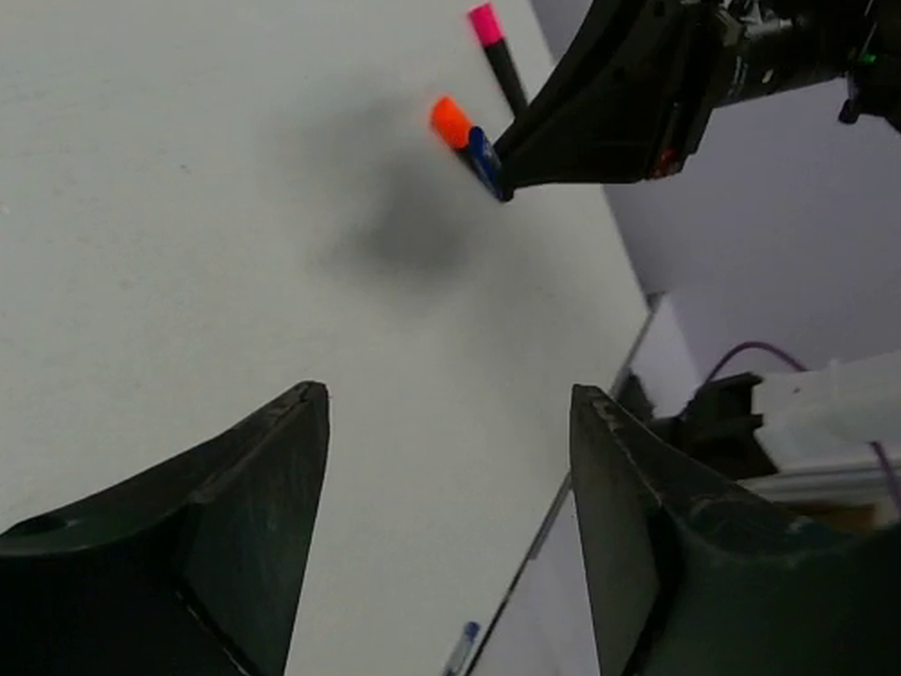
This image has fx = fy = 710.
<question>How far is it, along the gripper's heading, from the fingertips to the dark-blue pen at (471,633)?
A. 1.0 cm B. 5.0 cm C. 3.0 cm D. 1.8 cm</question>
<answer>B. 5.0 cm</answer>
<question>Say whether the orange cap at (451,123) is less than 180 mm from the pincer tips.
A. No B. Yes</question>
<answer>A. No</answer>
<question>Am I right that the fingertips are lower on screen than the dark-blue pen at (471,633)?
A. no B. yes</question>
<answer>A. no</answer>
